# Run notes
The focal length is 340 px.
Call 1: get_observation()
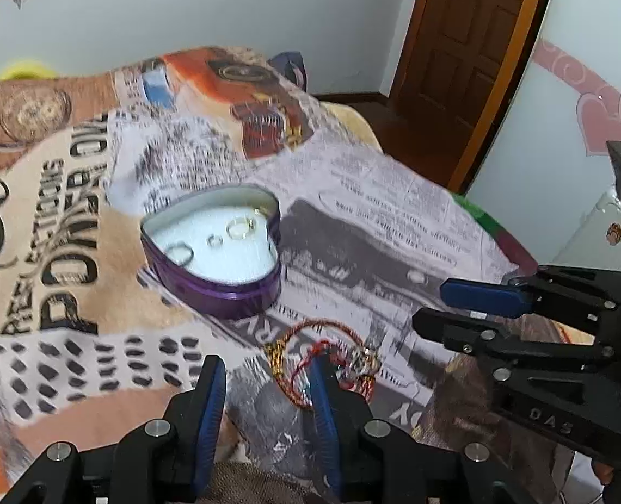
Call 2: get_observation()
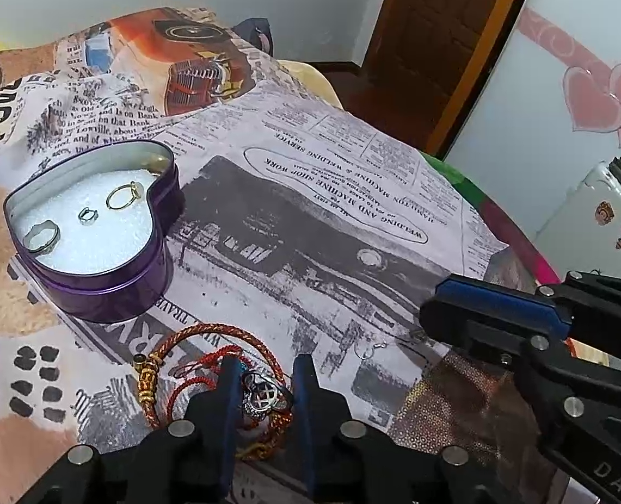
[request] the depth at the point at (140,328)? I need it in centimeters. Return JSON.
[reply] {"answer_cm": 13.2}
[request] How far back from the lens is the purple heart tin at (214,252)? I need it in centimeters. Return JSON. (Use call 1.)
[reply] {"answer_cm": 21.7}
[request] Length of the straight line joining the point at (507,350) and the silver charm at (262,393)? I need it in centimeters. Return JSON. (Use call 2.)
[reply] {"answer_cm": 9.2}
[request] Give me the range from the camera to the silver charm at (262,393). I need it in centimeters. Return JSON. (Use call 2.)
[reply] {"answer_cm": 12.1}
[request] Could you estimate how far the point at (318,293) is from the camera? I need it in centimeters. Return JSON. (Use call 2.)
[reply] {"answer_cm": 15.8}
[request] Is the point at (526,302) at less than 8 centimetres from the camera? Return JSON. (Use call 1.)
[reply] {"answer": false}
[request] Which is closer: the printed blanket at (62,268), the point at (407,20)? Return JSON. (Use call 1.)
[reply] {"answer": "printed blanket at (62,268)"}
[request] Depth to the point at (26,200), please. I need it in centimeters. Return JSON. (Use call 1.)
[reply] {"answer_cm": 21.6}
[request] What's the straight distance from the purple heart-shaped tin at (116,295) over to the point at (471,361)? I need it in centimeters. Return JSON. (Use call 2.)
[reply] {"answer_cm": 16.9}
